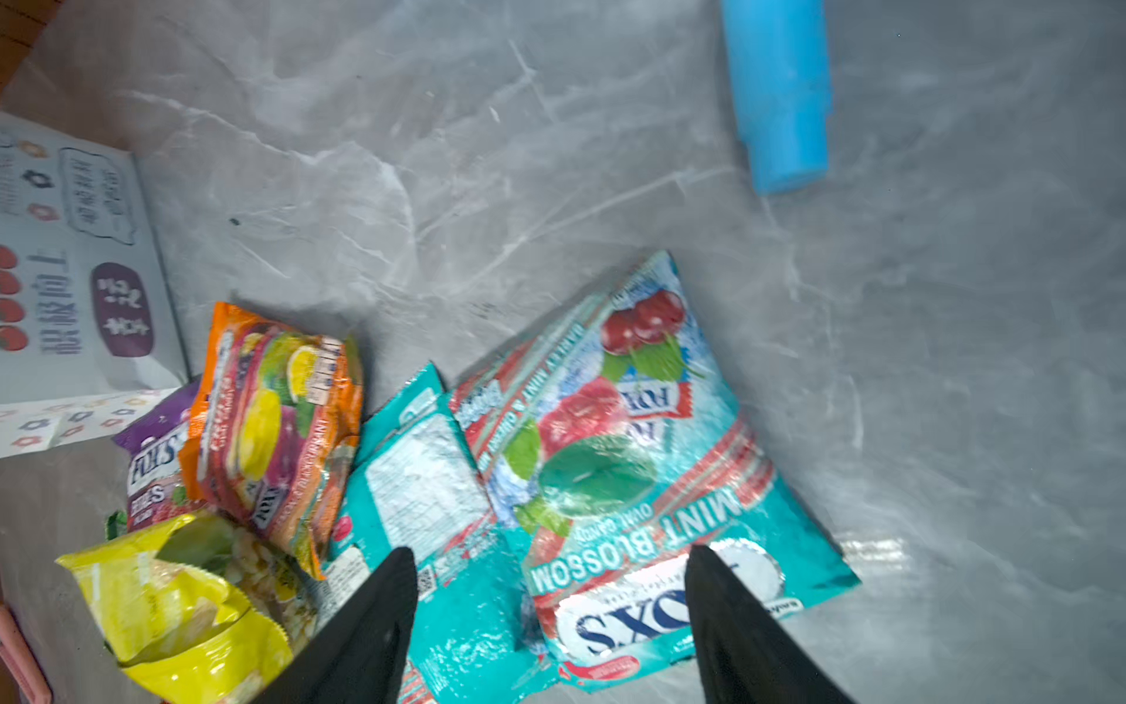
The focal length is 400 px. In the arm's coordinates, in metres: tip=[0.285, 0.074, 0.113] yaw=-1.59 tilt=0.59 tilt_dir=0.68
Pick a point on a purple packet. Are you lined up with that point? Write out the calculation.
Purple packet: pixel (154, 438)
Where the gripper would land: (619, 464)
Gap right in the image ~ -0.393 m
Gap up in the image ~ -0.031 m (as if seen from straight overhead; perspective puts the point's pixel above the landing spot)
Image right, in the arm's axes = (cos(yaw), sin(yaw)) = (cos(-1.59), sin(-1.59)) = (-0.019, -1.000)
Image up, in the arm's axes = (-sin(yaw), cos(yaw)) = (1.000, -0.019)
Move = gap right * image right + gap up * image up = -0.393 * (-0.019, -1.000) + (-0.031) * (1.000, -0.019) = (-0.024, 0.394) m
New position = tip + move = (0.285, 0.074) + (-0.024, 0.394) = (0.261, 0.468) m
Distance to move = sqrt((-0.024)**2 + 0.394**2) = 0.395 m
Lined up (within 0.02 m)? 0.395 >= 0.02, so no
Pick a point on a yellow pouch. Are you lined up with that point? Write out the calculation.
Yellow pouch: pixel (201, 649)
Where the gripper would land: (619, 464)
Gap right in the image ~ -0.201 m
Gap up in the image ~ -0.098 m
Image right, in the arm's axes = (cos(yaw), sin(yaw)) = (cos(-1.59), sin(-1.59)) = (-0.019, -1.000)
Image up, in the arm's axes = (-sin(yaw), cos(yaw)) = (1.000, -0.019)
Move = gap right * image right + gap up * image up = -0.201 * (-0.019, -1.000) + (-0.098) * (1.000, -0.019) = (-0.094, 0.203) m
New position = tip + move = (0.285, 0.074) + (-0.094, 0.203) = (0.191, 0.277) m
Distance to move = sqrt((-0.094)**2 + 0.203**2) = 0.224 m
Lined up (within 0.02 m)? 0.224 >= 0.02, so no
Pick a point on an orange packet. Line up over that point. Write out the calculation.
Orange packet: pixel (267, 453)
Where the gripper would land: (619, 464)
Gap right in the image ~ -0.201 m
Gap up in the image ~ -0.013 m (as if seen from straight overhead; perspective puts the point's pixel above the landing spot)
Image right, in the arm's axes = (cos(yaw), sin(yaw)) = (cos(-1.59), sin(-1.59)) = (-0.019, -1.000)
Image up, in the arm's axes = (-sin(yaw), cos(yaw)) = (1.000, -0.019)
Move = gap right * image right + gap up * image up = -0.201 * (-0.019, -1.000) + (-0.013) * (1.000, -0.019) = (-0.009, 0.201) m
New position = tip + move = (0.285, 0.074) + (-0.009, 0.201) = (0.276, 0.275) m
Distance to move = sqrt((-0.009)**2 + 0.201**2) = 0.201 m
Lined up before moving (within 0.02 m)? 0.201 >= 0.02, so no
